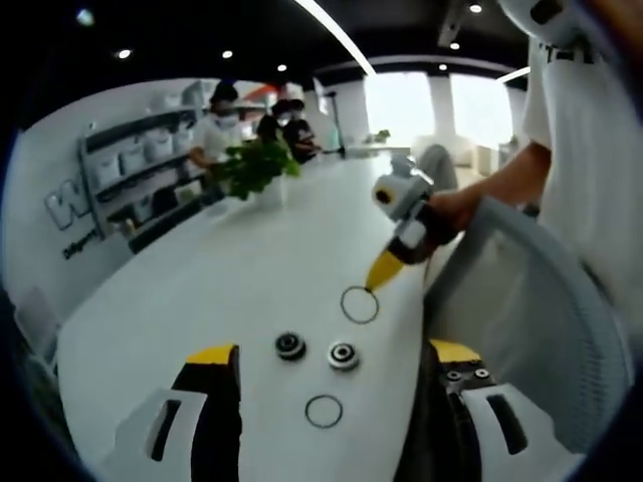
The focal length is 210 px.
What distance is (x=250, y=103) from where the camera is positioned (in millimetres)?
2564

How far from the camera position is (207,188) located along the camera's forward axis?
242.9 cm

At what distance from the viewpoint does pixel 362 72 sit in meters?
3.892

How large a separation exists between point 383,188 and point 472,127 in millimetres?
5291

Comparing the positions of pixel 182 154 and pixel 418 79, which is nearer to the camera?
pixel 182 154

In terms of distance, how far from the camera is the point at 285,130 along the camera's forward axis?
2.070 meters

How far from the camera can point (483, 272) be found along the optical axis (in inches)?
8.74

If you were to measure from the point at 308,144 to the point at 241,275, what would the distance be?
6.816ft

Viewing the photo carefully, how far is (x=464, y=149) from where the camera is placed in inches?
152.33

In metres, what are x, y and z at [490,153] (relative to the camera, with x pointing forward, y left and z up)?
(3.206, -3.428, 1.959)

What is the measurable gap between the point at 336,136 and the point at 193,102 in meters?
1.791

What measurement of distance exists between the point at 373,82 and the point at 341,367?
5634 millimetres

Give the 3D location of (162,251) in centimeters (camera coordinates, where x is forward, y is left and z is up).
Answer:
(69.9, 69.6, -2.3)

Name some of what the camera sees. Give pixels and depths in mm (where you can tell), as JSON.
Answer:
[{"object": "small ring", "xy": [324, 412]}, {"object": "potted plant", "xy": [252, 167], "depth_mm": 752}, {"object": "wheels", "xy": [290, 346], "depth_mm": 264}, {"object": "grey chair", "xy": [543, 320]}]

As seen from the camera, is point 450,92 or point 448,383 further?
point 450,92

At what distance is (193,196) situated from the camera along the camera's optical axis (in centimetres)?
217.5

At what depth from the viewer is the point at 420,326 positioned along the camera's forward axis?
0.914 ft

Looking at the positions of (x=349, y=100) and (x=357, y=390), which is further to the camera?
(x=349, y=100)
